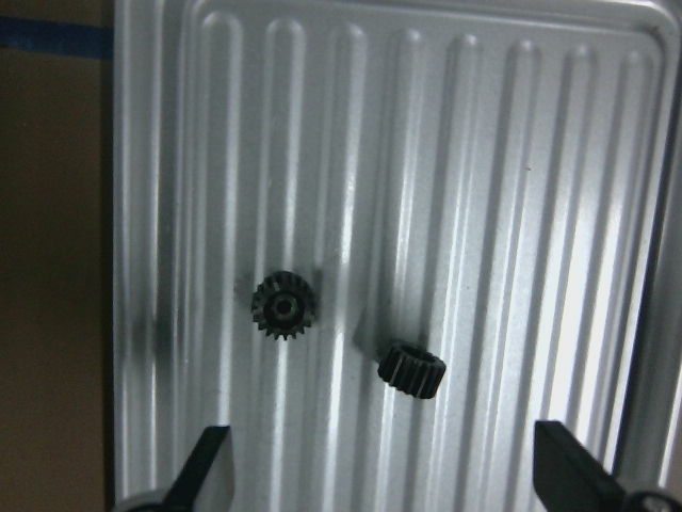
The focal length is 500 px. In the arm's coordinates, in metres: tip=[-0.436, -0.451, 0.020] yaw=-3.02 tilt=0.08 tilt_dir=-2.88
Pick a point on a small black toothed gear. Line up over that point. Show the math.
Small black toothed gear: at (282, 303)
Where the gripper would land: (369, 403)
Offset right in the image ≈ -0.030 m
Offset up in the image ≈ 0.042 m
Image right, in the arm's axes = (cos(yaw), sin(yaw)) = (cos(-3.02), sin(-3.02)) = (-0.993, -0.121)
Image up, in the arm's axes = (-sin(yaw), cos(yaw)) = (0.121, -0.993)
Move = offset right * image right + offset up * image up = -0.030 * (-0.993, -0.121) + 0.042 * (0.121, -0.993) = (0.035, -0.038) m
New position = tip + move = (-0.436, -0.451) + (0.035, -0.038) = (-0.401, -0.489) m
Distance to move = sqrt(0.035^2 + (-0.038)^2) = 0.052 m
Lined up to begin with (within 0.02 m)? 0.052 >= 0.02, so no
